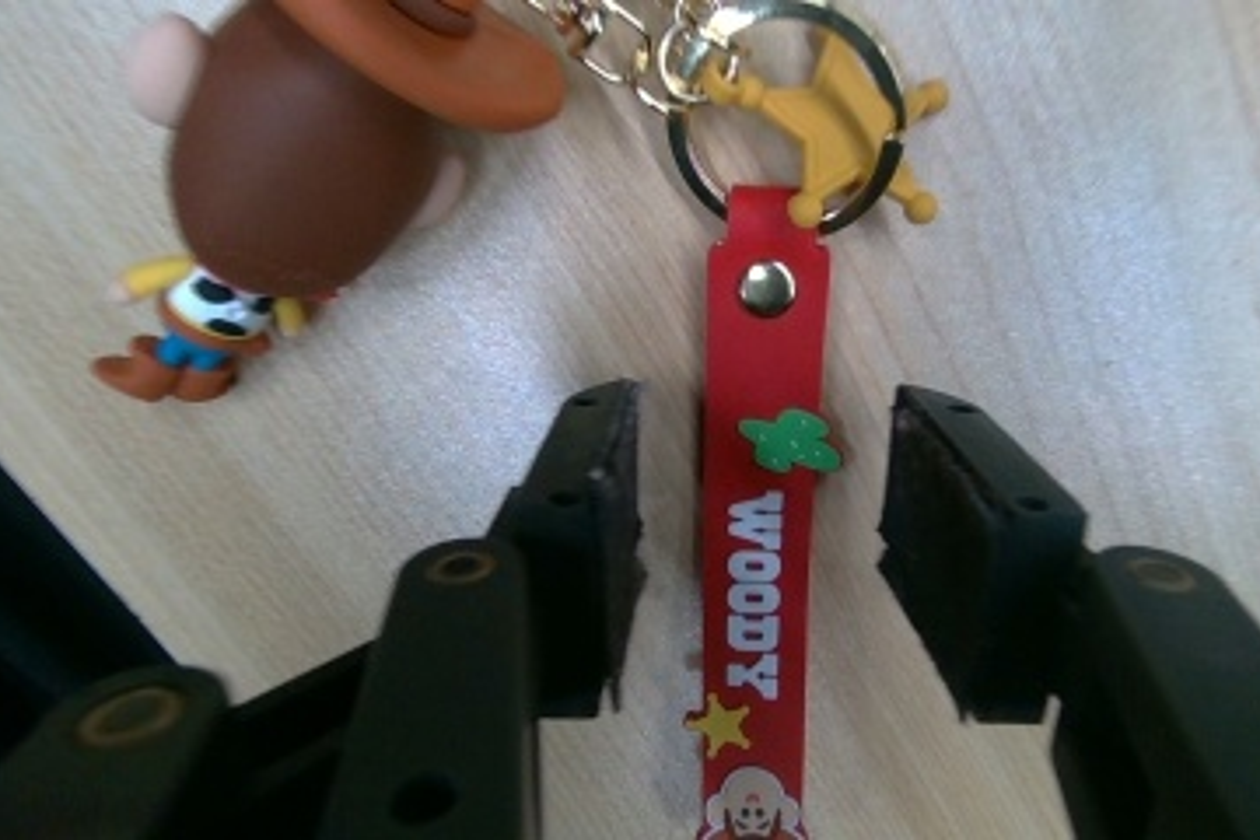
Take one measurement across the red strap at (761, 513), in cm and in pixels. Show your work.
Physical size ≈ 1.5 cm
Endpoints: (706, 511), (811, 515)
Apparent size = √((811 - 706)² + (515 - 511)²) = 105 px
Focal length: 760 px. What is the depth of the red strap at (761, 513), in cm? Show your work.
Depth = focal length · physical size / apparent size = 760 · 1.5 / 105 = 10.9 cm
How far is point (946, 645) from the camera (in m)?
0.078
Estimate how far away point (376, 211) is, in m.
0.093
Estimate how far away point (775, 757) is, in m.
0.116
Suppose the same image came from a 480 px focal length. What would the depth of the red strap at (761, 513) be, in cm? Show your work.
Depth = focal length · physical size / apparent size = 480 · 1.5 / 105 = 6.9 cm
